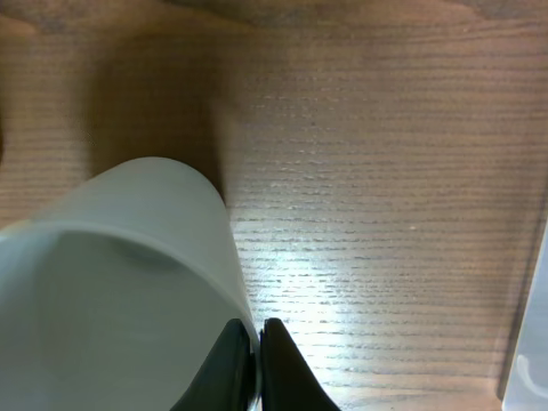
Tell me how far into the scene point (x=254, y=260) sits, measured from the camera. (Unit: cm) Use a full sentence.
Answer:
From where the picture was taken, point (x=254, y=260) is about 16.8 cm away.
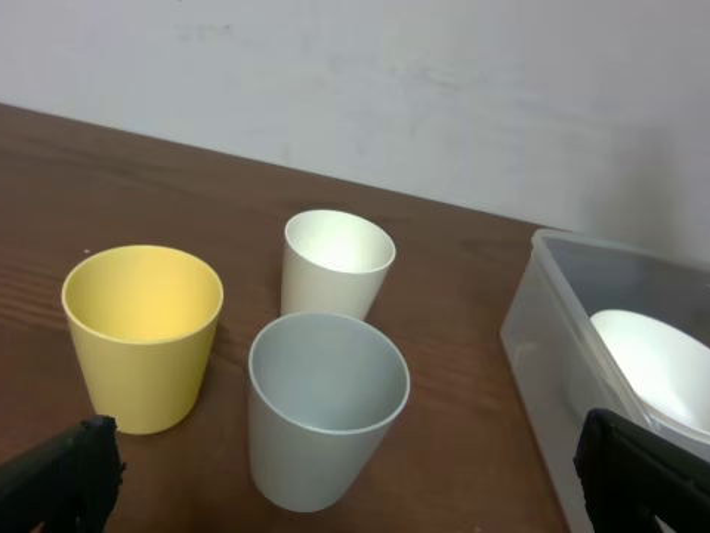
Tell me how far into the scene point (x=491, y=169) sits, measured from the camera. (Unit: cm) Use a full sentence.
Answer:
From where the picture was taken, point (x=491, y=169) is about 58.8 cm away.
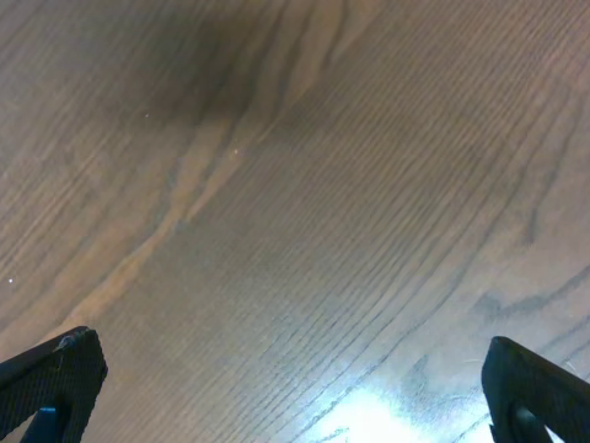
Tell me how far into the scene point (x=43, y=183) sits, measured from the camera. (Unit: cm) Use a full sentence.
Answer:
From where the picture was taken, point (x=43, y=183) is about 29.3 cm away.
